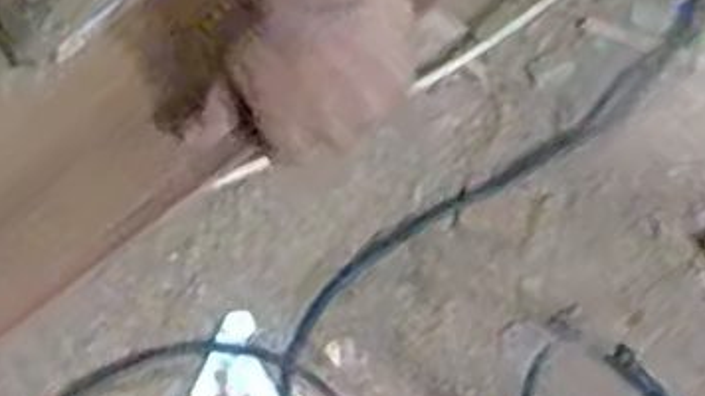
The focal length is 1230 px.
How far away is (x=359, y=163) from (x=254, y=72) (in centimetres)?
36.1

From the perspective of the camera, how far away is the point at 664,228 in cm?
90.1

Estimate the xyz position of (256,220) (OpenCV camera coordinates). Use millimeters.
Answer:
(-72, 17, 917)

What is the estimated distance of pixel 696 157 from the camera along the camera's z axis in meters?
0.918

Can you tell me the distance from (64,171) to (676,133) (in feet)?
1.514

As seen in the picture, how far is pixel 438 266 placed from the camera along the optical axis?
0.898 m

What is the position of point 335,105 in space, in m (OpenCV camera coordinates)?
(-0.008, -0.043, 0.572)

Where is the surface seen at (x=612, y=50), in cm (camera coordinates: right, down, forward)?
(20.1, -11.4, 95.2)

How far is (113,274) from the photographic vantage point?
900 millimetres

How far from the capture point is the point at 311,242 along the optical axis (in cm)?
91.0

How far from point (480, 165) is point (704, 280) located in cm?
18.0

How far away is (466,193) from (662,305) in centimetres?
16.1

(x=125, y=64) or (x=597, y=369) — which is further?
(x=125, y=64)

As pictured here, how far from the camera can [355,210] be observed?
921mm

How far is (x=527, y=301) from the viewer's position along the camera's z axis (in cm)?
88.3

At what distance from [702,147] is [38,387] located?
20.27 inches

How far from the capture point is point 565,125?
3.026 feet

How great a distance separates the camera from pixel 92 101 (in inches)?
37.77

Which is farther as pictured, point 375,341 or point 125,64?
point 125,64

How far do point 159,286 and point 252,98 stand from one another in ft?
1.134
